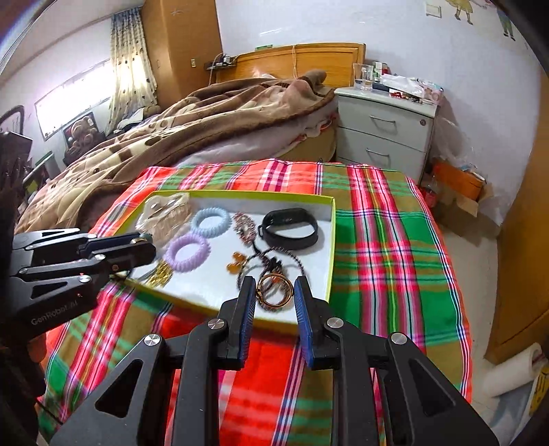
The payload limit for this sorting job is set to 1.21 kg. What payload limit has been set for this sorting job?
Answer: The payload limit has been set to 1.21 kg.
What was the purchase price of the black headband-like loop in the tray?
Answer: Cannot tell from the photo.
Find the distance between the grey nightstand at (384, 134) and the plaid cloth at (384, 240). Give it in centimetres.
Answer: 65.1 cm
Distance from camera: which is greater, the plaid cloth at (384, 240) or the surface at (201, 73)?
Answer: the surface at (201, 73)
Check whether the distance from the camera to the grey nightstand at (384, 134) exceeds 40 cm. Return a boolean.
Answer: true
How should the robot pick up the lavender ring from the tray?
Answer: It should grip the ring gently by its rim and lift it straight up, keeping clear of the neighbouring items.
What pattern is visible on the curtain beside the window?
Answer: A small, scattered dark print.
